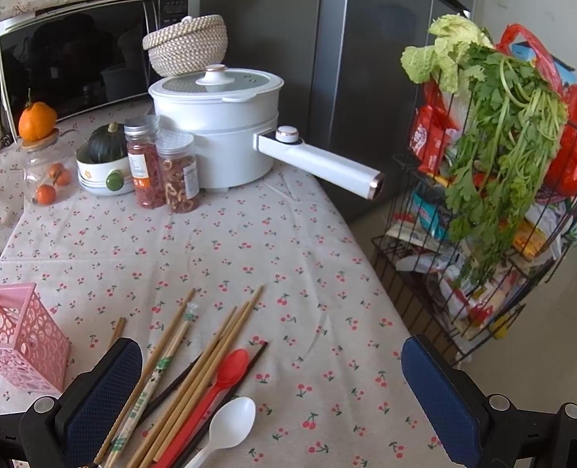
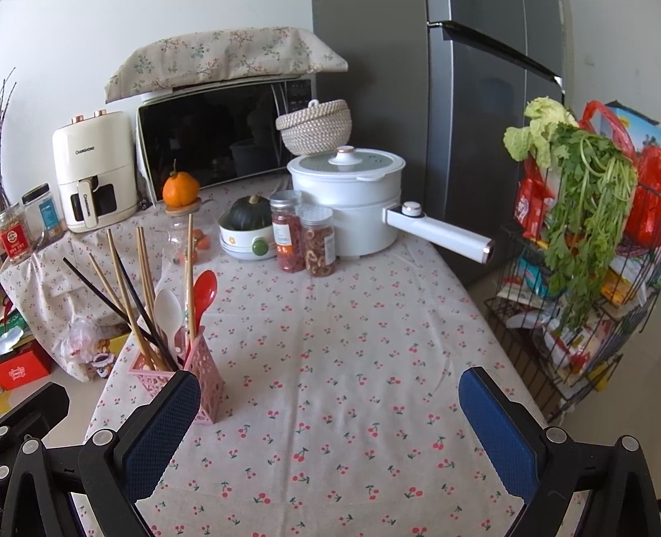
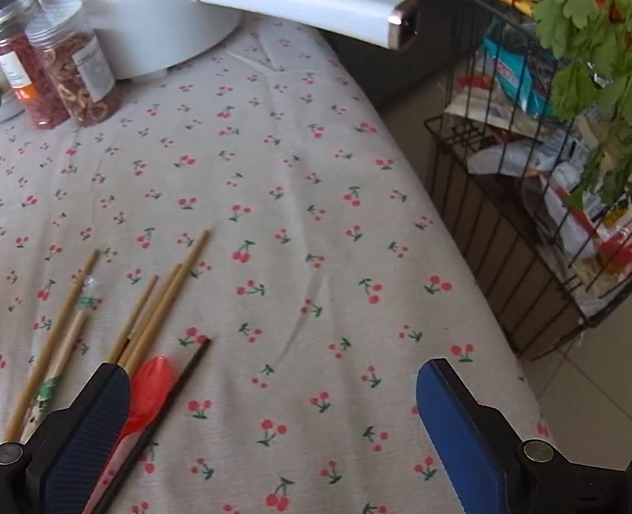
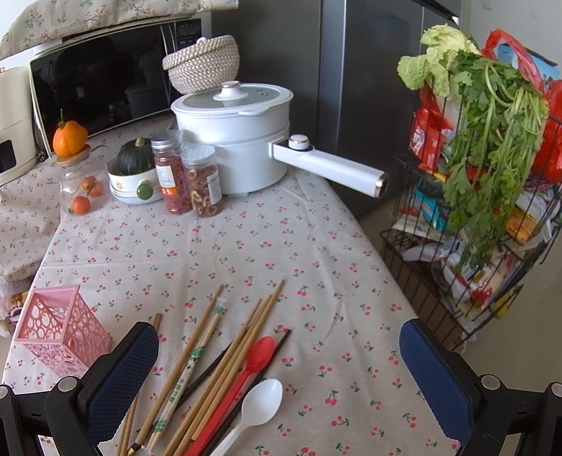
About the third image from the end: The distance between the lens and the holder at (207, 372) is 32.9 centimetres.
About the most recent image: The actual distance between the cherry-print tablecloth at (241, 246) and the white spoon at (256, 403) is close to 25.2 centimetres.
